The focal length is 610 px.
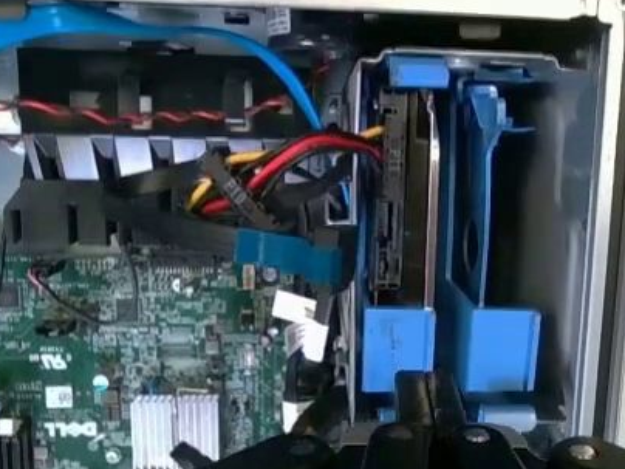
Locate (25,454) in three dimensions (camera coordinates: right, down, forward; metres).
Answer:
(-0.148, 0.114, 0.335)

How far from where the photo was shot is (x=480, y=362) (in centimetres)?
18.6

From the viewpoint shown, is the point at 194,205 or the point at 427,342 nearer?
the point at 194,205

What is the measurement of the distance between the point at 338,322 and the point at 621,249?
0.410ft

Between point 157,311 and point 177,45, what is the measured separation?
157 mm

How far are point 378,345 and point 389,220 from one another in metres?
0.038

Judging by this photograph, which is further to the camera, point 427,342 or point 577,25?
point 427,342

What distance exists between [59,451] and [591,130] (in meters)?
0.311

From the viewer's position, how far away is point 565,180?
0.197 metres

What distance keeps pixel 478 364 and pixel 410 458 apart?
0.312 ft

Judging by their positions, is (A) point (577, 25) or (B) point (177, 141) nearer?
(A) point (577, 25)

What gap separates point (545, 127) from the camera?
0.682ft

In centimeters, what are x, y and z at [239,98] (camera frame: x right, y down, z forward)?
(-2.6, -4.8, 21.9)

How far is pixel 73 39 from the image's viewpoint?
0.217m

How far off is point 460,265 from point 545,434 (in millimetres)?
66

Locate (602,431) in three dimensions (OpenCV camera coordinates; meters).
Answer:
(0.089, 0.061, 0.180)

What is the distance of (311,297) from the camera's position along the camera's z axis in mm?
265

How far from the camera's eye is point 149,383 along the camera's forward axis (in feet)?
1.095

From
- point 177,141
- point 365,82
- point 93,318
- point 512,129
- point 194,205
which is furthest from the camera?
point 93,318

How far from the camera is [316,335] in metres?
0.265

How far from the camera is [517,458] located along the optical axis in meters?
0.098

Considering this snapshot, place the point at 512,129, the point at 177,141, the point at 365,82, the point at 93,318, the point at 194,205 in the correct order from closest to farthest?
1. the point at 194,205
2. the point at 365,82
3. the point at 512,129
4. the point at 177,141
5. the point at 93,318

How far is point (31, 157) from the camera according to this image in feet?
0.770
